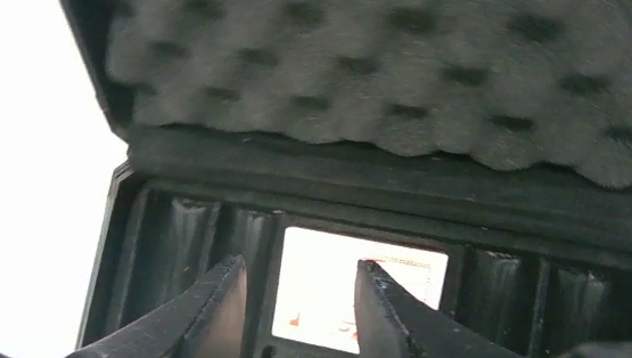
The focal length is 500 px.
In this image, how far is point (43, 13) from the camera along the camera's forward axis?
0.39 metres

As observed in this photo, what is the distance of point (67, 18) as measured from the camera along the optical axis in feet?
0.82

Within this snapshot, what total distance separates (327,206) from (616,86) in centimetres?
15.0

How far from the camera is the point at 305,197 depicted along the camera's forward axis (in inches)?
11.13

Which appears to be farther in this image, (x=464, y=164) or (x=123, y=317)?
(x=123, y=317)

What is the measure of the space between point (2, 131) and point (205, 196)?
0.671 ft

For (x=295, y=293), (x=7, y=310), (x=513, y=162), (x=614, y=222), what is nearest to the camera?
(x=614, y=222)

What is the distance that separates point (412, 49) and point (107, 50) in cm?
16.1

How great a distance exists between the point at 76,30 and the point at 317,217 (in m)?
0.16

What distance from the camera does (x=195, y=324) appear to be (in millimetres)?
90

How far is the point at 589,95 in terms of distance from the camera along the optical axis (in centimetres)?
22.4

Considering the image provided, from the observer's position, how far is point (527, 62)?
22.0 cm

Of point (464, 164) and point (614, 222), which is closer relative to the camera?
point (614, 222)

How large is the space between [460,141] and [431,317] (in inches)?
6.55

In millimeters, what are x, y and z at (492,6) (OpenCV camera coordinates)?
(73, -71, 210)

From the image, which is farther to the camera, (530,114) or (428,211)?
(428,211)

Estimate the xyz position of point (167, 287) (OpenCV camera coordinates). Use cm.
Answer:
(-9.4, 6.9, 31.0)

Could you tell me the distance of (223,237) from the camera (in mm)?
309

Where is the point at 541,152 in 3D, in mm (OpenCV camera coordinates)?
(110, -13, 244)

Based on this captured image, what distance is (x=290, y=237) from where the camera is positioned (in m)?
0.29

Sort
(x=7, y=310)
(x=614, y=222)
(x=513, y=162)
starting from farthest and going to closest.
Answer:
(x=7, y=310)
(x=513, y=162)
(x=614, y=222)

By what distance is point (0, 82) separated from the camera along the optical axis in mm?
391
